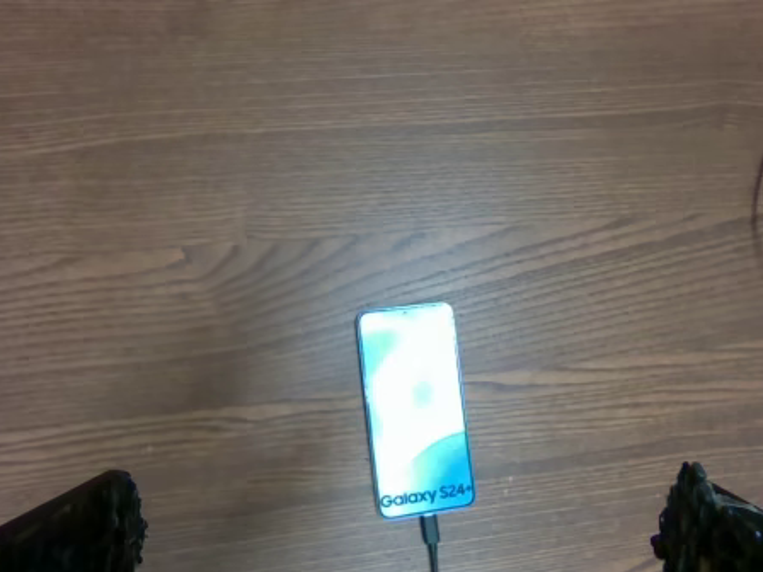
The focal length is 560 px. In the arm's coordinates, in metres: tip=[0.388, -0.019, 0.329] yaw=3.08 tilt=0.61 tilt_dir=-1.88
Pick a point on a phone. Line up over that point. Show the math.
Phone: at (413, 385)
Going straight down, the gripper lands at: (333, 409)
Offset right in the picture ≈ 0.060 m
Offset up in the picture ≈ 0.019 m
Picture right, in the arm's axes = (cos(yaw), sin(yaw)) = (cos(3.08), sin(3.08)) = (-0.998, 0.062)
Picture up, in the arm's axes = (-sin(yaw), cos(yaw)) = (-0.062, -0.998)
Move = offset right × picture right + offset up × picture up = 0.060 × (-0.998, 0.062) + 0.019 × (-0.062, -0.998) = (-0.061, -0.015) m
New position = tip + move = (0.388, -0.019) + (-0.061, -0.015) = (0.327, -0.034) m
Distance to move = √((-0.061)² + (-0.015)²) = 0.063 m
Lined up before moving (within 0.02 m)? 0.063 ≥ 0.02, so no
